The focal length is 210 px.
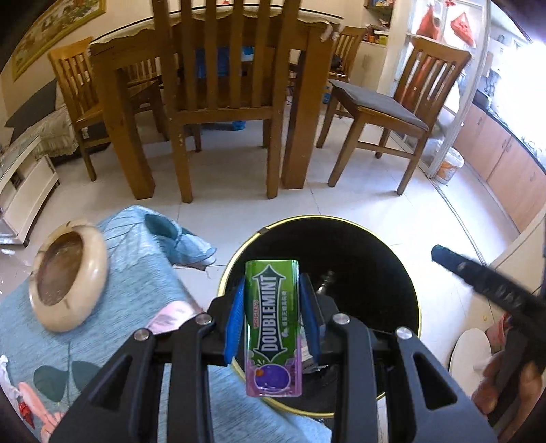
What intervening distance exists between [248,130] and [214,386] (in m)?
1.396

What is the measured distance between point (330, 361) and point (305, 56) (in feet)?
2.389

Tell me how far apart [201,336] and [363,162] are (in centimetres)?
131.8

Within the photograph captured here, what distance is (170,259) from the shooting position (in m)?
0.331

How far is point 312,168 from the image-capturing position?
107.0 centimetres

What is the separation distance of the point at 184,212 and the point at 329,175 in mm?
728

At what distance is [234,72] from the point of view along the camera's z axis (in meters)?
0.472

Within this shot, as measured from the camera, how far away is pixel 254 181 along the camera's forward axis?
964 millimetres

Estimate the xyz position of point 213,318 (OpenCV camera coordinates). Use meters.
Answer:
(-0.027, 0.041, 0.084)

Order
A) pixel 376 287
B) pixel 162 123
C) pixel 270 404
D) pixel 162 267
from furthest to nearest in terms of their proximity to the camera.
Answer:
pixel 162 123, pixel 376 287, pixel 162 267, pixel 270 404

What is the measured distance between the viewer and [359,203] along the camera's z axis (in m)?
0.940

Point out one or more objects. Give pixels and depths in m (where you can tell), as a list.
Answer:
- cloth-covered table (143, 272): 0.173 m
- bin (403, 272): 0.234 m
- cream ashtray (68, 276)
- green gum pack (273, 327): 0.103 m

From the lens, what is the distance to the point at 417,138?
735mm

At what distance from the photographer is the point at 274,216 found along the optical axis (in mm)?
841

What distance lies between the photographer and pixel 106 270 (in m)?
0.160

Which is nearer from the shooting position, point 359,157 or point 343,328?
point 343,328

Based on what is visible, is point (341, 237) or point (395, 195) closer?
point (341, 237)

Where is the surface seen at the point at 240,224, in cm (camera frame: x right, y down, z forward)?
(-12.8, -0.8, 80.5)
